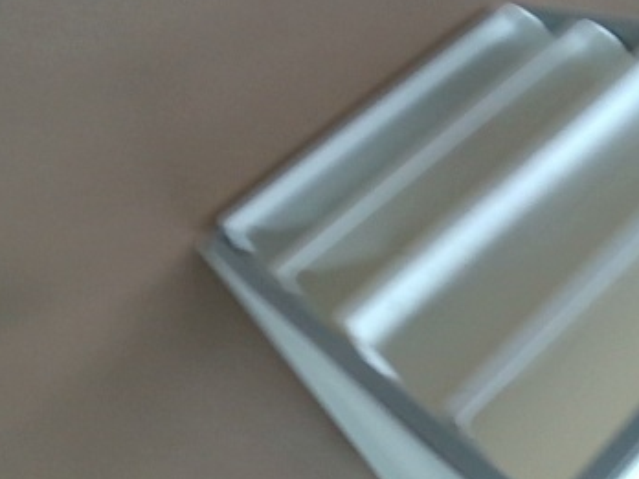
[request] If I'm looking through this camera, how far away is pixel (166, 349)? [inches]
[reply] ~17.9 inches.
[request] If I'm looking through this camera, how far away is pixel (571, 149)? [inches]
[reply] ~14.0 inches.
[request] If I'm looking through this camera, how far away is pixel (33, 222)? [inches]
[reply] ~15.2 inches.
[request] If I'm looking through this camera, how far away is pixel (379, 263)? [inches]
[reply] ~14.9 inches.
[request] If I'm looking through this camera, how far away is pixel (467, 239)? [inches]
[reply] ~13.4 inches.
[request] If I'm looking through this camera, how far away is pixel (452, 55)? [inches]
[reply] ~18.6 inches.
